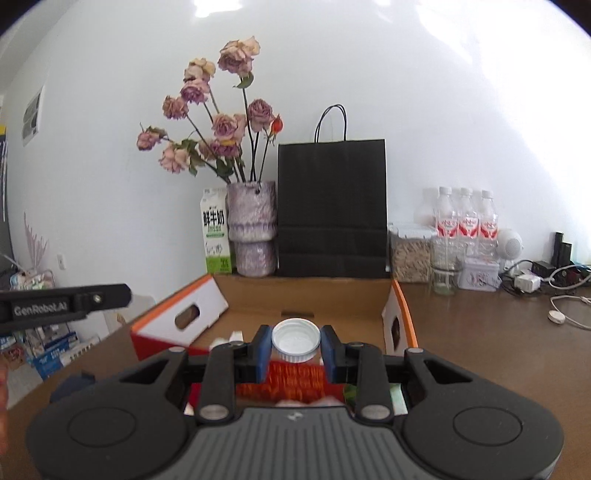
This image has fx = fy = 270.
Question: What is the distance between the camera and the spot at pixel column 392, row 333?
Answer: 35.5 centimetres.

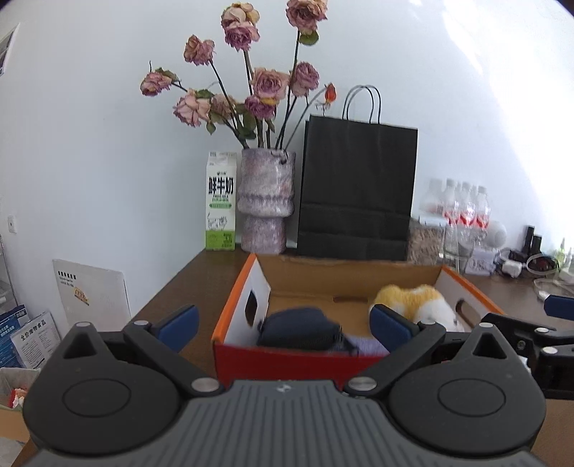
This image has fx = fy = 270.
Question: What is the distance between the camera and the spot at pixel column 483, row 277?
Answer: 55.4 centimetres.

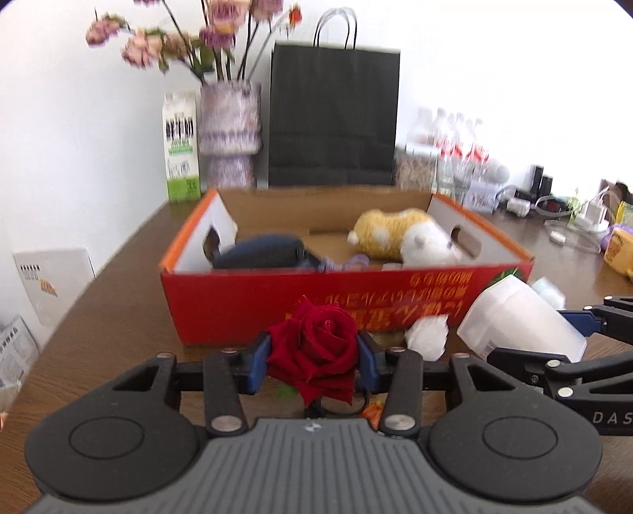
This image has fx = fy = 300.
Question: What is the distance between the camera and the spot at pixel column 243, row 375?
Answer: 9.7 centimetres.

